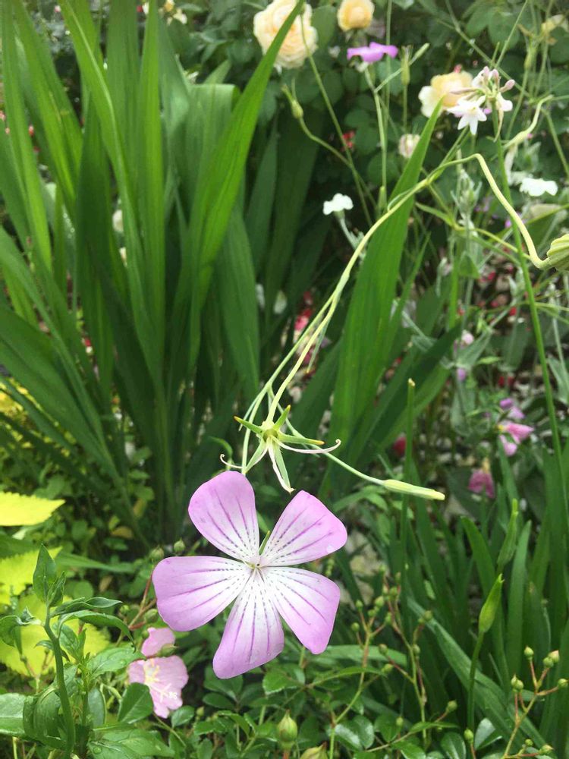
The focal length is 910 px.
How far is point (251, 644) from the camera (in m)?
0.245
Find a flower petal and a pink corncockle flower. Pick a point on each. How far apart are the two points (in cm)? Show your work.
Flower petal: pixel (249, 631), depth ≈ 24.6 cm
Pink corncockle flower: pixel (253, 574), depth ≈ 25.9 cm
Offset in the image plane ≈ 1.2 cm
Depth offset = 25.9 - 24.6 = 1.3 cm
Distance = √(offset in the image plane² + depth offset²) = √(1.2² + 1.3²) = 1.8 cm
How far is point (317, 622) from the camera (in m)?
0.246
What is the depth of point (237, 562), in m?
0.261
